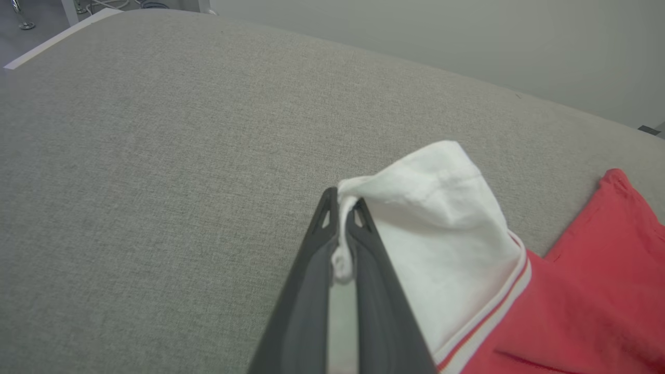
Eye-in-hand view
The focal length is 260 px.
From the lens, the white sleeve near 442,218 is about 0.111 m away.
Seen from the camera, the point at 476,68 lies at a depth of 0.590 m.
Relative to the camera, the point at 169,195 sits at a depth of 0.181 m.
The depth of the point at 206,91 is 0.250 m.
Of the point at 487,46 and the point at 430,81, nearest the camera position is the point at 430,81.
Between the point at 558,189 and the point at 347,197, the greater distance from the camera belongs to the point at 558,189.
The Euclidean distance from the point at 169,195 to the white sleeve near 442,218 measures 0.180 m.
